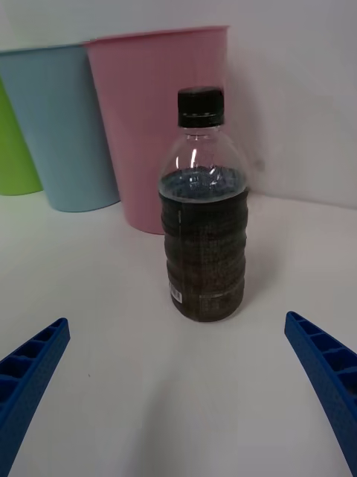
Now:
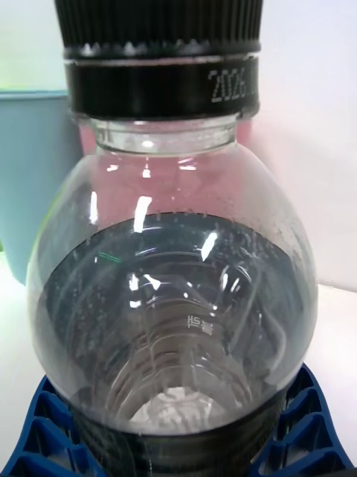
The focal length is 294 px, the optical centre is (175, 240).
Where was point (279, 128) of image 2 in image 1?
[259, 60]
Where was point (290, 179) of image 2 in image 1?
[271, 106]
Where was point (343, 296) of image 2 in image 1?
[321, 208]
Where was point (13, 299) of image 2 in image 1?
[49, 219]
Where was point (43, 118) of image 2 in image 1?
[64, 63]
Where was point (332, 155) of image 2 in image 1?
[305, 79]
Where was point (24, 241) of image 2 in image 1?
[55, 170]
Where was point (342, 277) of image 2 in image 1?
[321, 193]
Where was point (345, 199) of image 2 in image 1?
[318, 119]
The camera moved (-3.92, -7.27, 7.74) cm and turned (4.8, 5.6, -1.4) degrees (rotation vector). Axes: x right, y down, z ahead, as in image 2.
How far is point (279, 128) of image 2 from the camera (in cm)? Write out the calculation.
In image 1: (259, 60)
Lens distortion: small
With the camera's turn undone = (259, 60) rotated by (-4.8, -5.6, 1.4) degrees = (229, 97)
Shift in x = 229 - 279 = -50 px
Pixels from centre = 229 - 175 = 54 px
Depth = (focal length * move right - pixels from centre * move ahead) / shift = (294 * (-3.92) - 54 * 7.74) / (-50) = (-1152.48 - 417.96) / (-50) = -1570.44 / (-50) = 31.4 cm
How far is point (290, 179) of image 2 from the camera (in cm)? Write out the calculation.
In image 1: (271, 106)
Lens distortion: small
With the camera's turn undone = (271, 106) rotated by (-4.8, -5.6, 1.4) degrees = (240, 140)
Shift in x = 240 - 290 = -50 px
Pixels from centre = 240 - 175 = 65 px
Depth = (focal length * move right - pixels from centre * move ahead) / shift = (294 * (-3.92) - 65 * 7.74) / (-50) = (-1152.48 - 503.1) / (-50) = -1655.58 / (-50) = 33.1 cm
